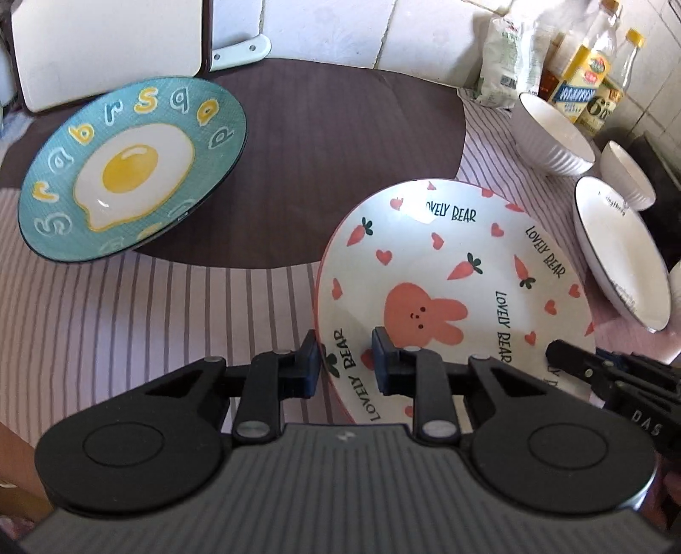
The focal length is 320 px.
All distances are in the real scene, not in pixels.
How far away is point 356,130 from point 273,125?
7.7 cm

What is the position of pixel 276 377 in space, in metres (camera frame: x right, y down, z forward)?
(-0.018, 0.032, 0.084)

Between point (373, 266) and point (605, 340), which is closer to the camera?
point (373, 266)

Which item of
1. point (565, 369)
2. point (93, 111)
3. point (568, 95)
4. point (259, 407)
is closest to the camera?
point (259, 407)

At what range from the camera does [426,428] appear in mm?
61

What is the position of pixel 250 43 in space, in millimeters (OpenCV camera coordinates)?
(-103, -247, 283)

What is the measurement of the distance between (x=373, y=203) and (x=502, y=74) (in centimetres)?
32.2

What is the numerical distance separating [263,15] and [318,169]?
0.765 ft

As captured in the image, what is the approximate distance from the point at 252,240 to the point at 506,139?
32.7 centimetres

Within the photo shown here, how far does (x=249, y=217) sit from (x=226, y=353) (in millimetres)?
93

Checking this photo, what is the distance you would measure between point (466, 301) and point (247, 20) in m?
0.374

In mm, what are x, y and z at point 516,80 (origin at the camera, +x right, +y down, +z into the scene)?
(233, -245, 325)

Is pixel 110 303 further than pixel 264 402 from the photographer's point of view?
Yes

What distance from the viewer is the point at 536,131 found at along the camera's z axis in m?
0.265

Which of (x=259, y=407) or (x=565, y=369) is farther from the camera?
(x=565, y=369)

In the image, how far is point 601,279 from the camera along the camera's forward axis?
0.729 feet

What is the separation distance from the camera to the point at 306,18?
0.957ft

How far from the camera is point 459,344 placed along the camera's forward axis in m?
0.175

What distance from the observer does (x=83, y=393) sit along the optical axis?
0.418ft

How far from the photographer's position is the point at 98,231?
0.564 feet

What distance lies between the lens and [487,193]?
0.207 metres

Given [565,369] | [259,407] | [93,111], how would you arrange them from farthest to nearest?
1. [93,111]
2. [565,369]
3. [259,407]

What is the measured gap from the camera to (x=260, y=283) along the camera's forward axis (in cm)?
18.7
